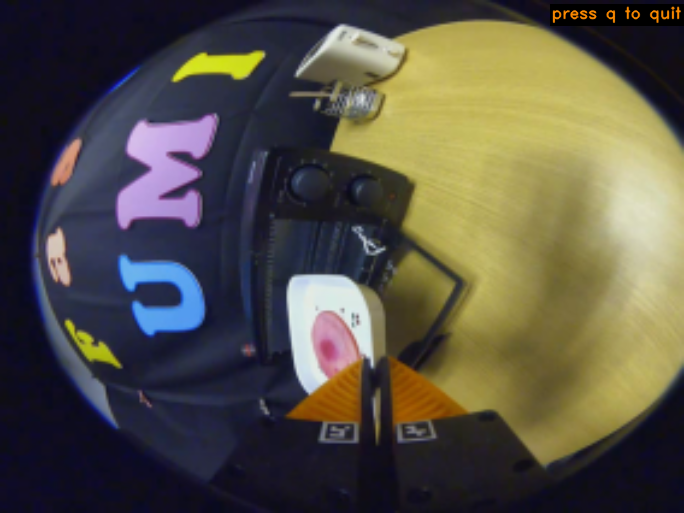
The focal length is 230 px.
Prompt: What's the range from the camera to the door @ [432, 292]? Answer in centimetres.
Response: 27.1

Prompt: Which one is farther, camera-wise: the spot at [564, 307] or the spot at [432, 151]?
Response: spot at [432, 151]

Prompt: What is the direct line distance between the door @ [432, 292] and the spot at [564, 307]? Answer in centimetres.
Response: 16.3

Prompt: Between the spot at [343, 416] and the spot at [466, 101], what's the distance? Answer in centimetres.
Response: 35.0

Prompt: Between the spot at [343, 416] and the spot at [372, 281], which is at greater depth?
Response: spot at [372, 281]

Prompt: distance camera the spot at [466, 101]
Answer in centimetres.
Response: 19.2

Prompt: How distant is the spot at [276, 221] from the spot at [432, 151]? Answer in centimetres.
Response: 21.1

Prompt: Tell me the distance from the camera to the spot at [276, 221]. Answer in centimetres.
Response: 22.6

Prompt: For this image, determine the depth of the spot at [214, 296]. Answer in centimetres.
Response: 69.1

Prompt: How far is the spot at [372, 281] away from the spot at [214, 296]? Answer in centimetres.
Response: 61.5

